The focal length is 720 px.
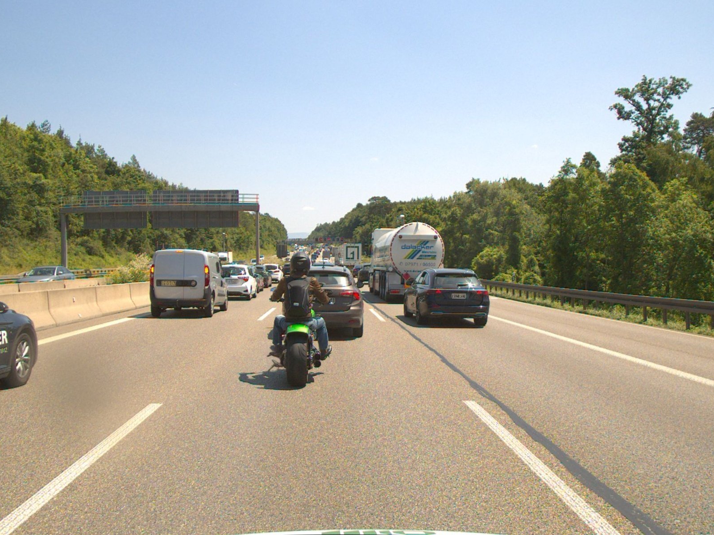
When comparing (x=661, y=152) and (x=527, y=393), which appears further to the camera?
(x=661, y=152)

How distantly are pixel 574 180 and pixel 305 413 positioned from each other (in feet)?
161

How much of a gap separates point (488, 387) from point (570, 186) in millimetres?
54813

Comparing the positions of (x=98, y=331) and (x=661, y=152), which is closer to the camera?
(x=98, y=331)

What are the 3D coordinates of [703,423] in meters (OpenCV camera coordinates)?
(3.44, 1.48, 7.25)

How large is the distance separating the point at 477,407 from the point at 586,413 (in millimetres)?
1116

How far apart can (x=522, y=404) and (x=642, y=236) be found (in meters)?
44.4

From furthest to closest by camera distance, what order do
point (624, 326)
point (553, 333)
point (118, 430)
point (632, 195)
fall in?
1. point (632, 195)
2. point (624, 326)
3. point (553, 333)
4. point (118, 430)

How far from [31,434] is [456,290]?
13295mm

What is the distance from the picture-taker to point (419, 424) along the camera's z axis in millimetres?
6933

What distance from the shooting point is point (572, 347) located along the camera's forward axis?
14.2 meters

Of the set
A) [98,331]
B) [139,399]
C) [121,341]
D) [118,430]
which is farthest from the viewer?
[98,331]

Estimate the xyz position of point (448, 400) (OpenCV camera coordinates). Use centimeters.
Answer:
(105, 145, 831)

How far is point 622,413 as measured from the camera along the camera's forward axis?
7.74m

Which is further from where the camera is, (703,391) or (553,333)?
(553,333)

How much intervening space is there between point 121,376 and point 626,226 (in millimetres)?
46378

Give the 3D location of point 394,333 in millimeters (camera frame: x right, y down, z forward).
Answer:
(852, 1436, 16510)

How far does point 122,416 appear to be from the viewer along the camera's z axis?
704 centimetres

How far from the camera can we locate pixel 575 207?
174 feet

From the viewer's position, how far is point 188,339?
1451 centimetres

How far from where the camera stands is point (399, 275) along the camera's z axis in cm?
3074

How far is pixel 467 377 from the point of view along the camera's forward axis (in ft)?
33.2

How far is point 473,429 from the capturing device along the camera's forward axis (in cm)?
678
